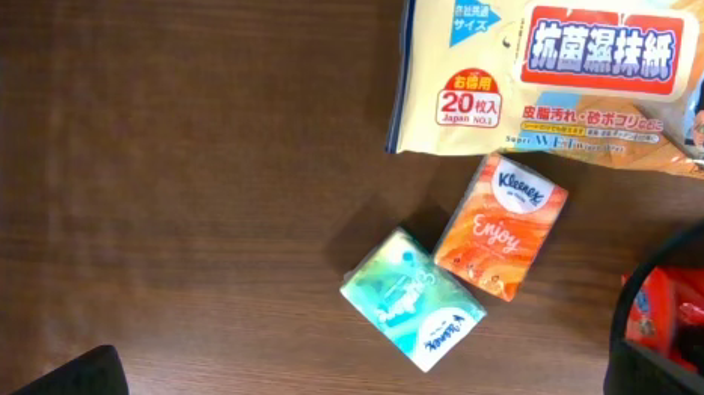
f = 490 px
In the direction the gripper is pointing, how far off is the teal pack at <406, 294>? 0.167 m.
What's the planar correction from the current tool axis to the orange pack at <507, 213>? 0.082 m right; 0.063 m down.
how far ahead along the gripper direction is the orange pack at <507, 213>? 0.184 m.
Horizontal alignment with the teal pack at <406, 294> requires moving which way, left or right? Right.
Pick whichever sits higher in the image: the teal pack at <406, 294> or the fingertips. The teal pack at <406, 294>.
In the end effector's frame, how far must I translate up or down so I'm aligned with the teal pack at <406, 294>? 0.109 m down.
